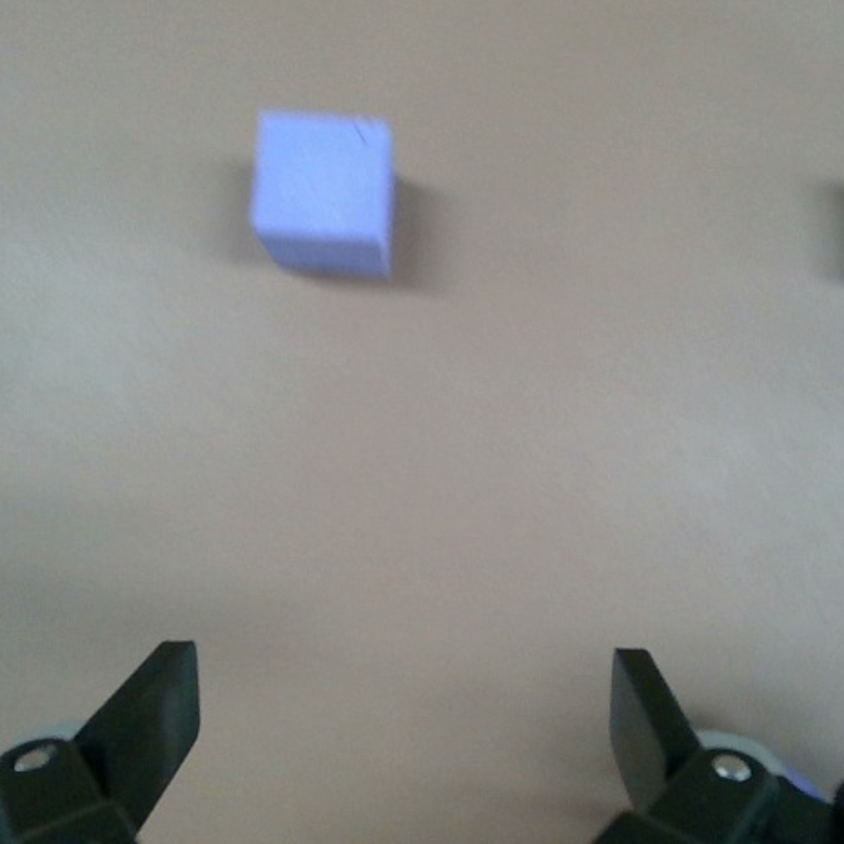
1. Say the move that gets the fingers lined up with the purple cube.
left: 5.0 centimeters / up: 15.5 centimeters
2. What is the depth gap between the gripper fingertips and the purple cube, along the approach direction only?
18.6 centimeters
